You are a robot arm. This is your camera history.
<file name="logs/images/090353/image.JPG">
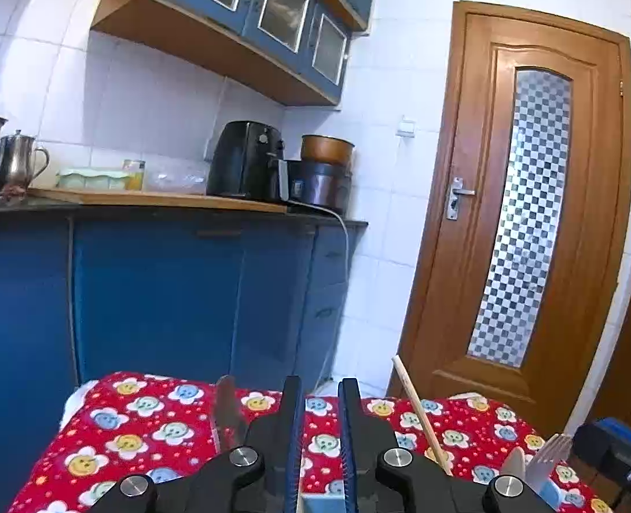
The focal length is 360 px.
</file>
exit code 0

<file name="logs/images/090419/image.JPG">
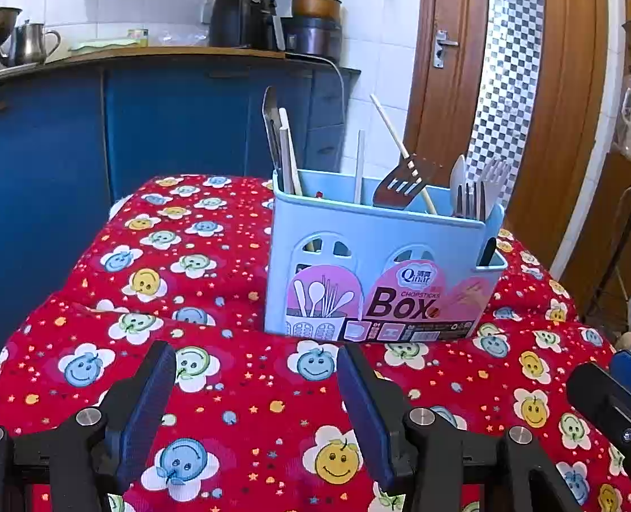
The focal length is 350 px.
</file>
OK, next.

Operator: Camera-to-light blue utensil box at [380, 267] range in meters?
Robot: 0.229 metres
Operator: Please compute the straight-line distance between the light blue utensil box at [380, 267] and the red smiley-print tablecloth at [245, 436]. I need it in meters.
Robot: 0.135 metres
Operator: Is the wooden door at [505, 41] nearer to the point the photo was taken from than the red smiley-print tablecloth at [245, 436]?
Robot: no
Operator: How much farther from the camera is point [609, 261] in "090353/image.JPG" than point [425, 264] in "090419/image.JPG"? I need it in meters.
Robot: 0.848 metres
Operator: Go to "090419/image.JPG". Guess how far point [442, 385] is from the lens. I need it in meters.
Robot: 0.230 metres
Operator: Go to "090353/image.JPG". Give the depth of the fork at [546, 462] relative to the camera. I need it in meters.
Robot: 0.163 metres
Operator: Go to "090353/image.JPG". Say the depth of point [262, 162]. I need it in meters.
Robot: 1.169 metres
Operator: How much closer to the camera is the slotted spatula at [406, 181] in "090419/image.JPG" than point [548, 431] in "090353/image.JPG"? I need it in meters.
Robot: 0.994 metres
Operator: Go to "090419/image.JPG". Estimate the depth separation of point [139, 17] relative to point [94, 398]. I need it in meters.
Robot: 0.749 metres
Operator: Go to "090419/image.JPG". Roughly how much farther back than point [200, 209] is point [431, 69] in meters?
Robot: 0.910 metres
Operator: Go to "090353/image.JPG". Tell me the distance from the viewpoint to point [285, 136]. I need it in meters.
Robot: 1.738 metres
